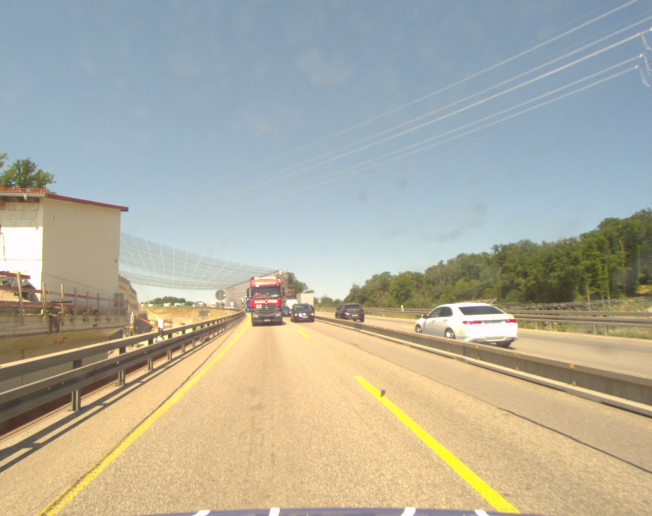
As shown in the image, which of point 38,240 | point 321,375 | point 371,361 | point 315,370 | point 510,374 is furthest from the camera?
point 38,240

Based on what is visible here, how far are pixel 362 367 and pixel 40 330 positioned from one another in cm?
1323

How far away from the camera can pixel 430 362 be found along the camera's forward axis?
1089 centimetres

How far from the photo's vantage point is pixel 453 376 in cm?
903

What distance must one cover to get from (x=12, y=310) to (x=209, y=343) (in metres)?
7.71

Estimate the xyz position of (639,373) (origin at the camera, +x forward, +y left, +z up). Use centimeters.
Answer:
(898, -642, -246)

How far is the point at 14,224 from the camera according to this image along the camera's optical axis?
16.0 m

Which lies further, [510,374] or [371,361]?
[371,361]

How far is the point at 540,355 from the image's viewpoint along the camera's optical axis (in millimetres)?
11844

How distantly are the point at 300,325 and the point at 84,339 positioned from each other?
15.5 m

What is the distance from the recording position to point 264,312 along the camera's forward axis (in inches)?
1193

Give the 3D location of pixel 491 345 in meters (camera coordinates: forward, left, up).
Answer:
(10.88, -4.24, -2.33)

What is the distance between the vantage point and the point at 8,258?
1570cm

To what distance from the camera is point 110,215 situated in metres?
24.7

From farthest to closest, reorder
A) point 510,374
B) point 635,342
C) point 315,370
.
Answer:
point 635,342, point 315,370, point 510,374

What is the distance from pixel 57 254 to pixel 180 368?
37.6ft

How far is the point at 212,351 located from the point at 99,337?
41.9 feet

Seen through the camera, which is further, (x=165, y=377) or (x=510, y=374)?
(x=165, y=377)

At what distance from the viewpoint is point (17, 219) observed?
52.7 ft

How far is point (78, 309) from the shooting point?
18.0 m

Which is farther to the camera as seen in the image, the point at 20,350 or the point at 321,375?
the point at 20,350

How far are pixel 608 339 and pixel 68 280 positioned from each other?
22.9 m

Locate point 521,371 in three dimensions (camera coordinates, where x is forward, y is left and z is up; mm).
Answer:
(7840, -3610, -2166)
